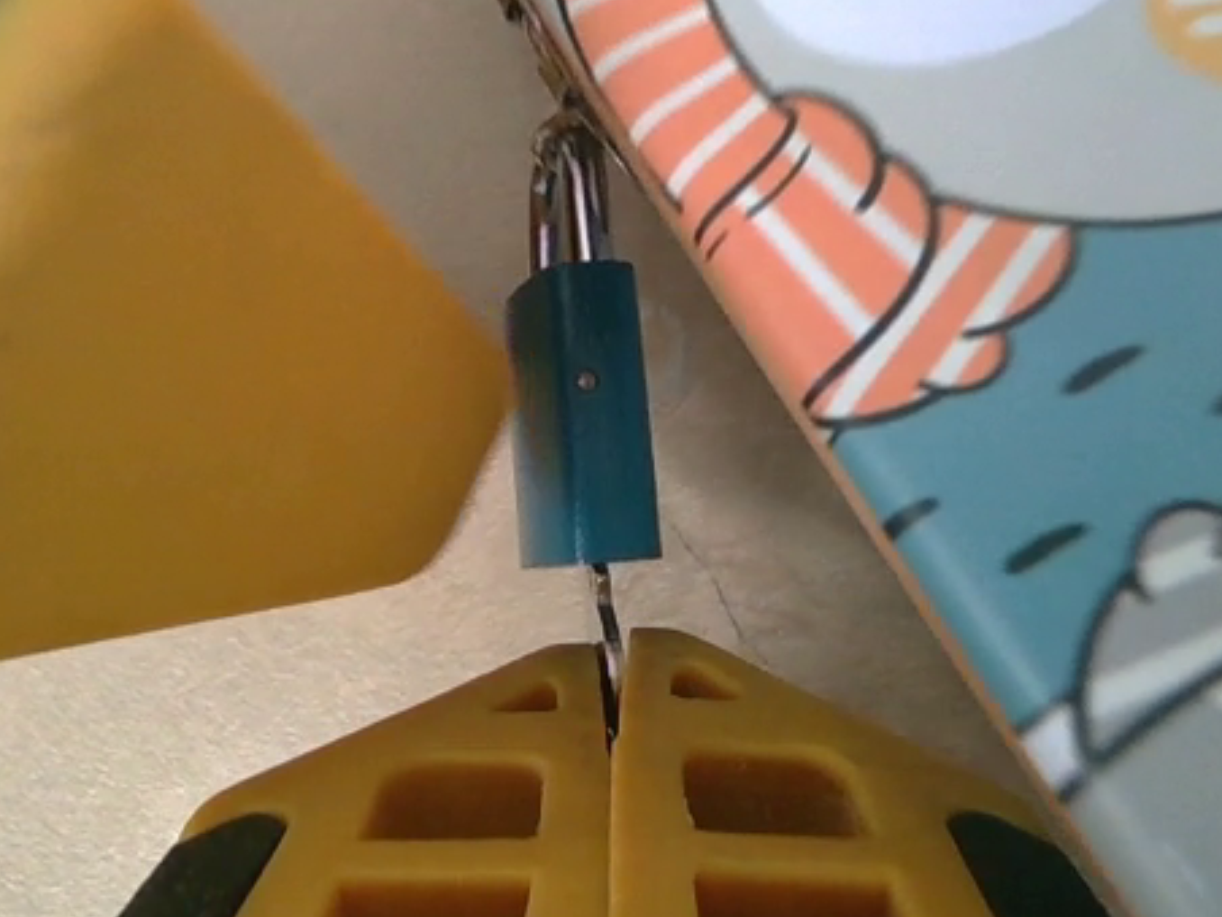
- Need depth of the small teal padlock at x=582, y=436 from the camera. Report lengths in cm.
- Maybe 8.4 centimeters.
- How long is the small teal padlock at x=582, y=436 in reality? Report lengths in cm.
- It's 3.9 centimeters long.
